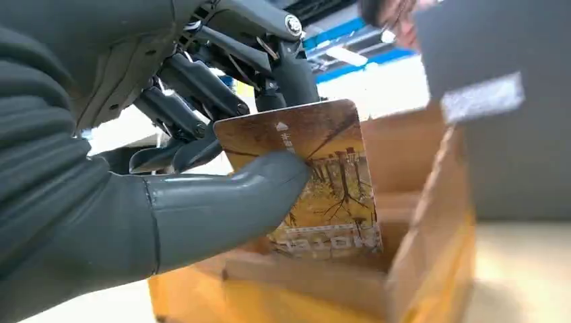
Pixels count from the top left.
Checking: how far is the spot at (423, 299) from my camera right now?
130 mm
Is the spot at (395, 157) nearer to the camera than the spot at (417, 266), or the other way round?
the spot at (417, 266)
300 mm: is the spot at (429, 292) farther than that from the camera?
no
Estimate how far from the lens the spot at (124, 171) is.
935 mm
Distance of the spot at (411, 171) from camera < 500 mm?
yes
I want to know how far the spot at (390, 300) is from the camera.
107 mm
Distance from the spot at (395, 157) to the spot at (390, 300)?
131 mm
